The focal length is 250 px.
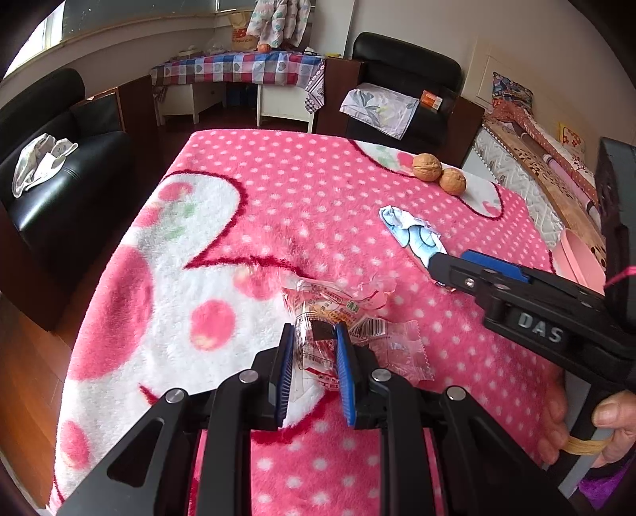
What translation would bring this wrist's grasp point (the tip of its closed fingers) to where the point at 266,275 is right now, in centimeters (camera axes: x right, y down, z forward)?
(-3.3, -3.1, 3.0)

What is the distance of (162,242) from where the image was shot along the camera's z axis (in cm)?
16.1

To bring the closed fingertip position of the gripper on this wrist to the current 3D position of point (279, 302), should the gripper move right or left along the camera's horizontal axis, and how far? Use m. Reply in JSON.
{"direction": "left", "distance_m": 0.022}

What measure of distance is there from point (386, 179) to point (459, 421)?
251 millimetres

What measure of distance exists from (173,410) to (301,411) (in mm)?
74

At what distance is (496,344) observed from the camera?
15.1 centimetres

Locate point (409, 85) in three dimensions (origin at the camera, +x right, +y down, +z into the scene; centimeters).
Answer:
(62.5, -123.9, 121.1)

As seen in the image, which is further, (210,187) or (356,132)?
(356,132)

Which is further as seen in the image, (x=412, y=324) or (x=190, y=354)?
(x=412, y=324)

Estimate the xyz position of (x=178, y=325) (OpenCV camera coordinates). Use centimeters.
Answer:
(-8.3, 3.4, 12.9)

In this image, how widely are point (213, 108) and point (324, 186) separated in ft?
6.852

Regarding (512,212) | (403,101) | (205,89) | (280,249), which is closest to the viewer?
(280,249)

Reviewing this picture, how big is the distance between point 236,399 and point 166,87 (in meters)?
2.048

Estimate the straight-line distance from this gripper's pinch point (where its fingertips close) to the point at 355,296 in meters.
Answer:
0.032

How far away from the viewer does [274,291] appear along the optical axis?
15.4 centimetres

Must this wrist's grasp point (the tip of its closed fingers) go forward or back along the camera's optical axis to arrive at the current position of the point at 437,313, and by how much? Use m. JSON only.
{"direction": "forward", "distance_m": 0.031}

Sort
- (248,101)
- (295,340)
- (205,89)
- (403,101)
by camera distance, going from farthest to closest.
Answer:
(248,101), (205,89), (403,101), (295,340)

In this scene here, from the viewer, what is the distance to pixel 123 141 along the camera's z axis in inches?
23.73

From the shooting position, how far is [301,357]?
0.349 feet

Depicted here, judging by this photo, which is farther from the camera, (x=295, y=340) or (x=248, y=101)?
(x=248, y=101)

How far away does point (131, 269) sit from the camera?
5.51 inches

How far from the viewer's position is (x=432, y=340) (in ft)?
0.487

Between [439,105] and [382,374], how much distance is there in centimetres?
174.9

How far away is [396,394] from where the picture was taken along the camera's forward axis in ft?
0.225

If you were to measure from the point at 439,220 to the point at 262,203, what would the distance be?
0.574 feet

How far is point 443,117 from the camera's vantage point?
3.630 ft

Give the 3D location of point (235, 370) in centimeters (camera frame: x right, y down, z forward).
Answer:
(-4.4, 5.5, 12.0)
